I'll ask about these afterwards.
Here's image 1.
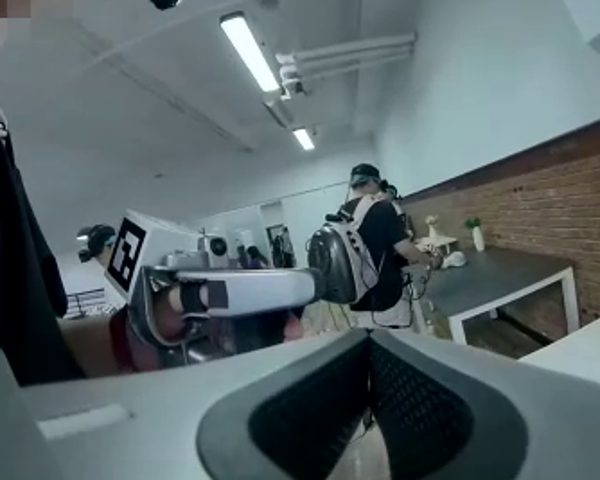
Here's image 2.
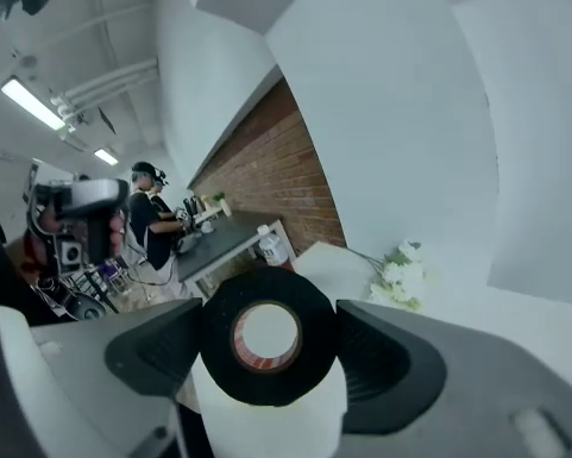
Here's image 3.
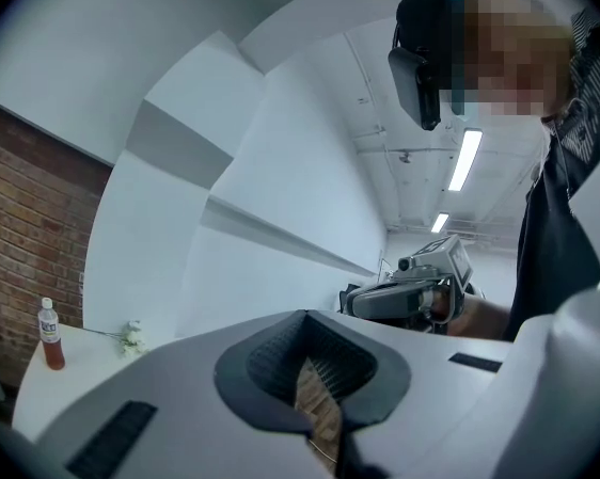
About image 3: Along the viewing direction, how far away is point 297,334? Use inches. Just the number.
3.8
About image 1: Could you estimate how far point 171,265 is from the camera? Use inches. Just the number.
8.7
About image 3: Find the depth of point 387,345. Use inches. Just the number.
2.3
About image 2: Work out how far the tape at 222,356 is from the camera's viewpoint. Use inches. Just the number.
3.1
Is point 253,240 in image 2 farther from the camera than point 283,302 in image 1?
Yes
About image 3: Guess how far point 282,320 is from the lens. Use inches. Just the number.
3.7
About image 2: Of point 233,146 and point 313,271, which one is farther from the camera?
point 233,146
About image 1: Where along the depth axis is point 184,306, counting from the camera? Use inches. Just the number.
8.2
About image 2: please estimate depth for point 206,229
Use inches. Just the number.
51.9
